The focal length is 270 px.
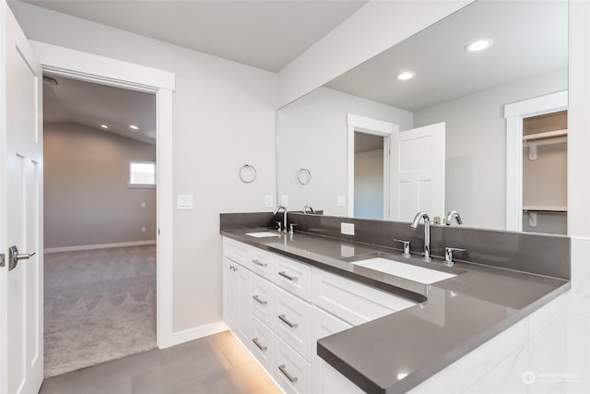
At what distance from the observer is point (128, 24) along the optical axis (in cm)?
193

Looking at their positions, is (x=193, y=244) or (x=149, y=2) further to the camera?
(x=193, y=244)

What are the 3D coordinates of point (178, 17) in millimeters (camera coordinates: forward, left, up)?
(1842, 788, 1215)

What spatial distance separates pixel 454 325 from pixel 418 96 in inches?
51.0

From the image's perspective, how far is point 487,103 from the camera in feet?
4.11

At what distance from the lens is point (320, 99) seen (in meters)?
2.25

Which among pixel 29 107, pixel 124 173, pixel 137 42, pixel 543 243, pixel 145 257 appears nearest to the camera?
pixel 543 243

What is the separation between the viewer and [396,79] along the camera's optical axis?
5.42 ft

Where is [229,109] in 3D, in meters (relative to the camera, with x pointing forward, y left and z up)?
(2.45, 0.59, 0.79)

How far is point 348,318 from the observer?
1117mm

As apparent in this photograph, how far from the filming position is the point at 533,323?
79 centimetres

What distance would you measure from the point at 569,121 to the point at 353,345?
1.14 metres

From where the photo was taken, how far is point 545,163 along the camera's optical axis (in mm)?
1073

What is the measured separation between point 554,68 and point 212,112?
2179 millimetres

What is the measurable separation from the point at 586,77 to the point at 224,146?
221 centimetres

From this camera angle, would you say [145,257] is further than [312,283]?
Yes

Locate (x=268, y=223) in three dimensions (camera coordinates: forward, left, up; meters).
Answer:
(2.66, 0.26, -0.26)

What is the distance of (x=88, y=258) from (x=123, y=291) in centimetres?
240

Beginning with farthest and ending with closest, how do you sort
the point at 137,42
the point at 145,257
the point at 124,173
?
the point at 124,173 → the point at 145,257 → the point at 137,42

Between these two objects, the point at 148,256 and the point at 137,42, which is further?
the point at 148,256

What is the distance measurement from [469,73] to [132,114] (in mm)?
4969

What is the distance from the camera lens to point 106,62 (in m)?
1.94

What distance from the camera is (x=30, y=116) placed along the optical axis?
151 centimetres
